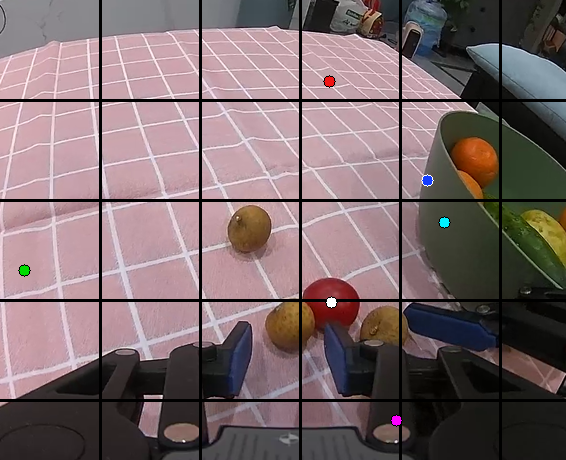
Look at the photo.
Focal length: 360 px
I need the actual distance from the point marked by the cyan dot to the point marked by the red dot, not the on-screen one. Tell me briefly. That's roughly 285 mm.
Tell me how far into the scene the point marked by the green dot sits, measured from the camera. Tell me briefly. About 171 mm.
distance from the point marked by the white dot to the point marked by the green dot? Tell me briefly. Approximately 181 mm.
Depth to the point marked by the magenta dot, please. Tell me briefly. About 61 mm from the camera.
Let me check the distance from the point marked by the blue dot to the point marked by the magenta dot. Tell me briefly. 192 mm
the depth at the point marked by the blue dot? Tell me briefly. Roughly 223 mm.
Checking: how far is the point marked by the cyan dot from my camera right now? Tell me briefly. I'd estimate 202 mm.
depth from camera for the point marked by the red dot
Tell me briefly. It's about 417 mm away.
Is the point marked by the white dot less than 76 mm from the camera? No
